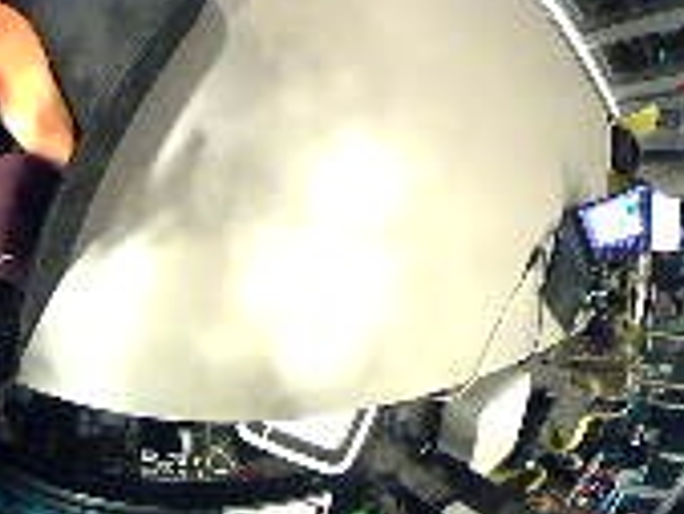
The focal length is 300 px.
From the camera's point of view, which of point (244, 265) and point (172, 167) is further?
point (244, 265)

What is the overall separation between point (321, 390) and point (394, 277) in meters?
0.174

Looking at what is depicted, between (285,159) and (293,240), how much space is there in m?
0.087

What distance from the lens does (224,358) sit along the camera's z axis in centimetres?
31.9

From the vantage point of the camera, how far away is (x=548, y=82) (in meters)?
0.602

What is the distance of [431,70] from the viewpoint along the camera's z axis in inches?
15.03

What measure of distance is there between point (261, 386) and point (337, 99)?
0.343m

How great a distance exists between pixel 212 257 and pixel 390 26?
1.212 ft

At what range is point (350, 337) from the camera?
0.398m

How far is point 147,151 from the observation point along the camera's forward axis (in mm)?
235

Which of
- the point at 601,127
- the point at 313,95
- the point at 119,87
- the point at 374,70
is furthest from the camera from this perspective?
the point at 601,127

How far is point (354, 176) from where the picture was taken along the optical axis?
13.86 inches

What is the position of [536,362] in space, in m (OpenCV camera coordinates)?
(1.555, 0.987, 2.304)

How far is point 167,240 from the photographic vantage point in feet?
0.868

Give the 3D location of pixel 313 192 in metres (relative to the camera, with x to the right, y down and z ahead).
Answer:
(-0.032, -0.069, 0.329)

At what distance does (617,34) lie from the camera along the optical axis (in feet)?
4.720

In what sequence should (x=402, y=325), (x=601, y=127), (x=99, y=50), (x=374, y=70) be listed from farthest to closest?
1. (x=601, y=127)
2. (x=402, y=325)
3. (x=374, y=70)
4. (x=99, y=50)

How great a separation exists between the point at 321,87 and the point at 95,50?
0.785 feet

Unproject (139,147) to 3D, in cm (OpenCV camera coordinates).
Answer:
(-18.4, -8.3, 23.0)

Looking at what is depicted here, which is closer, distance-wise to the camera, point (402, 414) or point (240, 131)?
point (240, 131)

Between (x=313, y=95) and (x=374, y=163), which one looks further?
(x=374, y=163)

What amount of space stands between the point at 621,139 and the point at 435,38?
2400 millimetres

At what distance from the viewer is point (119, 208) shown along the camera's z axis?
0.773 ft
